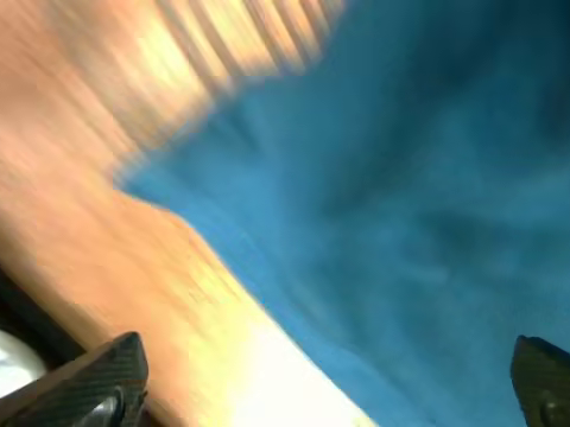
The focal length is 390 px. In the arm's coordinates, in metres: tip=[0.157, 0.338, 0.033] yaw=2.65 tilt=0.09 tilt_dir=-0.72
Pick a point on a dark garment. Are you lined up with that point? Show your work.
Dark garment: pixel (448, 193)
Spot straight below the gripper: (348, 265)
Gap right in the picture ≈ 0.031 m
Gap up in the picture ≈ 0.028 m
Picture right, in the arm's axes = (cos(yaw), sin(yaw)) = (cos(2.65), sin(2.65)) = (-0.882, 0.472)
Picture up, in the arm's axes = (-sin(yaw), cos(yaw)) = (-0.472, -0.882)
Move = gap right × picture right + gap up × picture up = 0.031 × (-0.882, 0.472) + 0.028 × (-0.472, -0.882) = (-0.041, -0.010) m
Target = tip + move = (0.157, 0.338) + (-0.041, -0.010) = (0.116, 0.328) m
Distance to move = √((-0.041)² + (-0.010)²) = 0.042 m
Lined up (within 0.02 m)? 0.042 ≥ 0.02, so no
